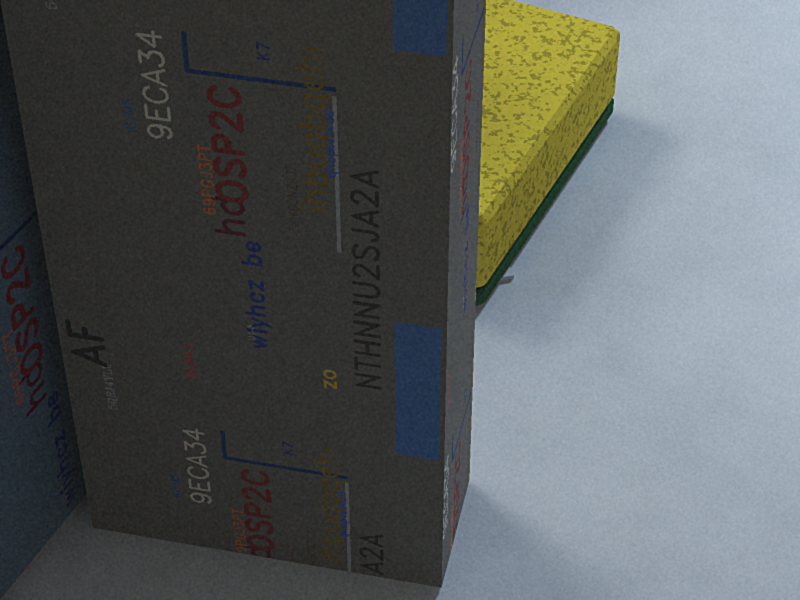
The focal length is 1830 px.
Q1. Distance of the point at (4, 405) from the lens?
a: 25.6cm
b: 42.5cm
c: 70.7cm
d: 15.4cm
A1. b

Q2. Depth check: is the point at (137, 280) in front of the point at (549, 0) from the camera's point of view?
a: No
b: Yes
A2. b

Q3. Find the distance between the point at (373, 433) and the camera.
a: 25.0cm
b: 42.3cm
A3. b

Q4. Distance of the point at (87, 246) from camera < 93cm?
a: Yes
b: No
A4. a

